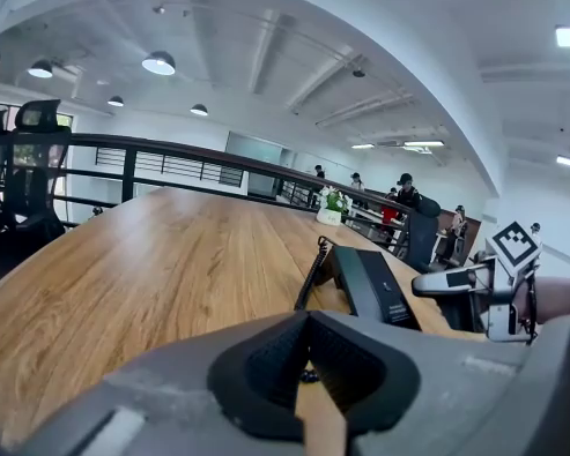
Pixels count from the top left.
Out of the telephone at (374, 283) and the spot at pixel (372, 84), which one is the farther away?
the spot at pixel (372, 84)

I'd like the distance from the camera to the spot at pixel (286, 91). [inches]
171.7 in

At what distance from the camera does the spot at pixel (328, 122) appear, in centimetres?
499.2 cm

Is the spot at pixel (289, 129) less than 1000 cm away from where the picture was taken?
yes

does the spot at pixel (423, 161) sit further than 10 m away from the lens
no

